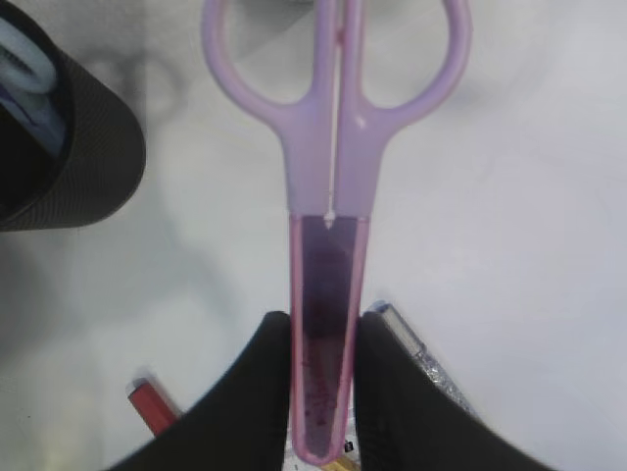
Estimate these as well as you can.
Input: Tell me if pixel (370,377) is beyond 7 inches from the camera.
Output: no
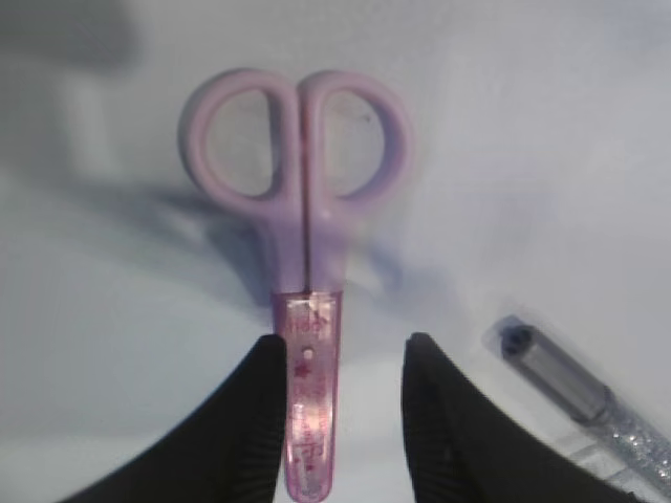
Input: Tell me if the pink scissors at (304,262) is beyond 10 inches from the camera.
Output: no
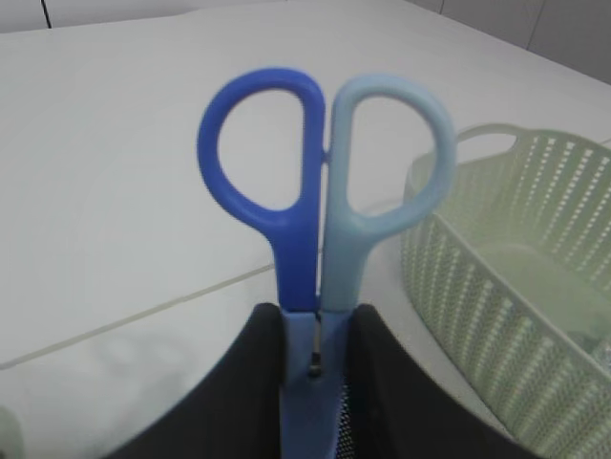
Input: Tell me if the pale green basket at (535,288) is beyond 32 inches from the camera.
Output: no
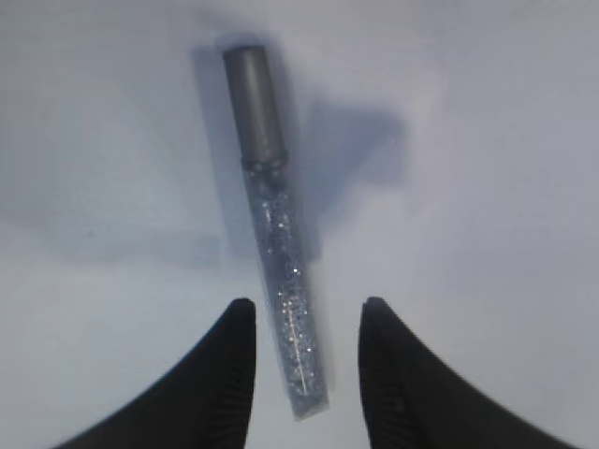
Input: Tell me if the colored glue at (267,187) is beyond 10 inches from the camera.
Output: no
